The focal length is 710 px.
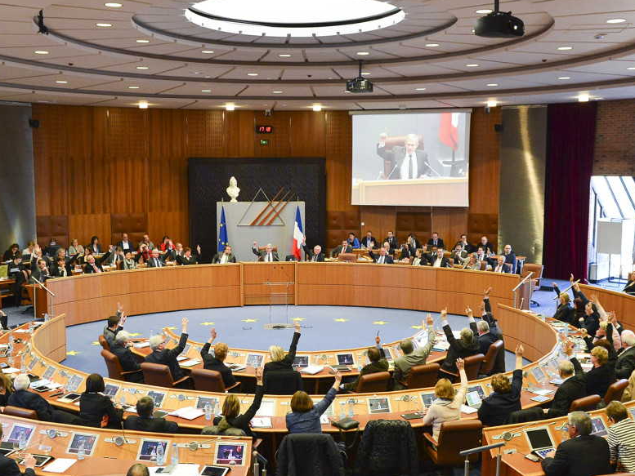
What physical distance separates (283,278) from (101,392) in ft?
31.8

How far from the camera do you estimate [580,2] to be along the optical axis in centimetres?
765

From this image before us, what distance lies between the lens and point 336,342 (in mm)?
12806

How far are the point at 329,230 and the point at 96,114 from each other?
7224 mm

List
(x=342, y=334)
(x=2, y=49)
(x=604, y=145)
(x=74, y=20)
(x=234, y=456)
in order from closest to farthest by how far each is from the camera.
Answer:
(x=234, y=456) < (x=74, y=20) < (x=2, y=49) < (x=342, y=334) < (x=604, y=145)

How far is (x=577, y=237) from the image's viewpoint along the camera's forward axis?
61.3 feet

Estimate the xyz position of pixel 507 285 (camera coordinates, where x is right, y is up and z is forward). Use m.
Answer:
(3.87, -0.97, 14.68)

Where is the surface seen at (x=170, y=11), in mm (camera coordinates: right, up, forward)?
(-1783, 2749, 8673)

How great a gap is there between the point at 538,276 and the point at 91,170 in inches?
467

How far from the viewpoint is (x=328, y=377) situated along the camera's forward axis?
8873mm

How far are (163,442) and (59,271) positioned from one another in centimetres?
1039

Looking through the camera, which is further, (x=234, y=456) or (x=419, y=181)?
(x=419, y=181)

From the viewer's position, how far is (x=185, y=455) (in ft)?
18.9

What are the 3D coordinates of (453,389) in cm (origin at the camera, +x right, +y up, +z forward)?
(130, -146, 688)

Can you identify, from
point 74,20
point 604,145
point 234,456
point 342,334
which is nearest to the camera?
point 234,456

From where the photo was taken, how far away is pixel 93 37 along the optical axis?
32.9 ft

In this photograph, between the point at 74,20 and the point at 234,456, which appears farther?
the point at 74,20

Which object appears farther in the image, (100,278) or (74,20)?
(100,278)

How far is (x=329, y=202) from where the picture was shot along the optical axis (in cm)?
2081

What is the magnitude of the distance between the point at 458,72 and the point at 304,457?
30.4ft

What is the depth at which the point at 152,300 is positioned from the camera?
612 inches

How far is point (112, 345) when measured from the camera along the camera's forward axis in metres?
9.38

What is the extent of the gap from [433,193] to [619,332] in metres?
9.00
